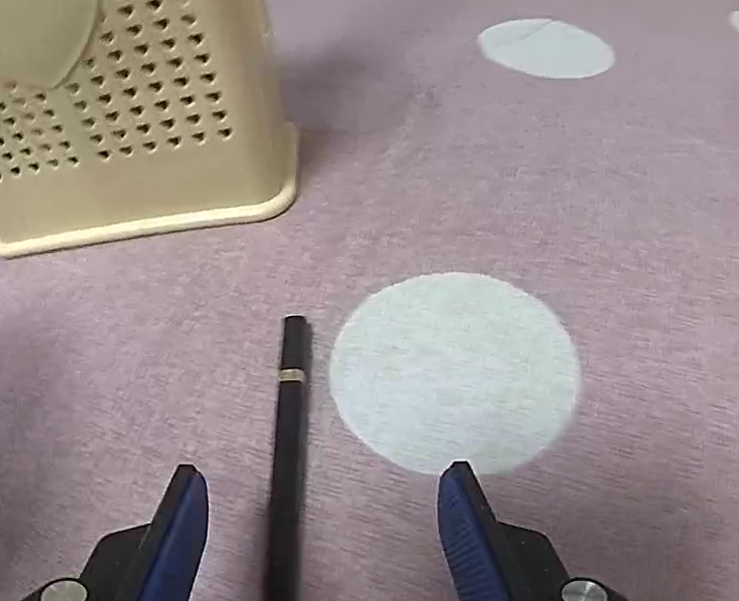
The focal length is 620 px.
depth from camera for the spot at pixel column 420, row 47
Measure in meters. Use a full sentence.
From where the picture was taken, the spot at pixel column 420, row 47 is about 0.300 meters away.
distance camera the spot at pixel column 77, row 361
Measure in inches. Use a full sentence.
Along the camera's viewing axis, the spot at pixel column 77, row 361 is 7.4 inches out.
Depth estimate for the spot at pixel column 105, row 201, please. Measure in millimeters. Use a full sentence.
In this image, the depth of the spot at pixel column 105, row 201 is roughly 213 millimeters.
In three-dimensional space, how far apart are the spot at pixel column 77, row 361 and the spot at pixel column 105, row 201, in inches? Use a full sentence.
The straight-line distance between the spot at pixel column 77, row 361 and the spot at pixel column 105, row 201 is 2.5 inches.
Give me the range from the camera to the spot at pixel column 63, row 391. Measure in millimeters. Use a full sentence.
The camera is separated from the spot at pixel column 63, row 391 by 179 millimeters.
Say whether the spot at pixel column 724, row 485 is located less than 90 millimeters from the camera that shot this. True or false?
False.
